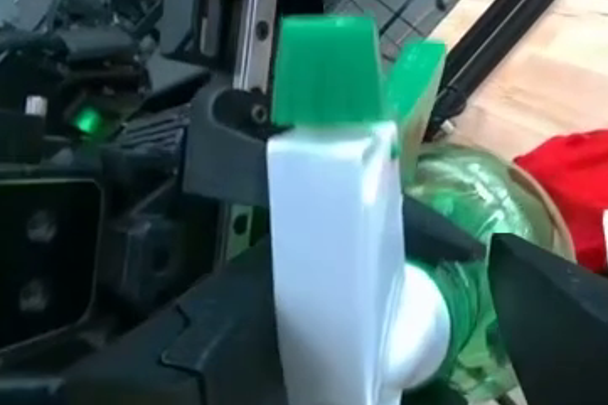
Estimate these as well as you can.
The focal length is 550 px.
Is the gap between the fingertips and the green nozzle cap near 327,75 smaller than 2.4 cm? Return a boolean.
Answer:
False
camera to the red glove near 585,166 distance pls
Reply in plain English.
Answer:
41.1 cm from the camera.
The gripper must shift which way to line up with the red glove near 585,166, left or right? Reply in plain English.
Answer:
Right.
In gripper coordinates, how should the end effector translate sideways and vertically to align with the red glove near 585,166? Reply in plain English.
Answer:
Move the gripper 16.9 cm right and 9.4 cm down.
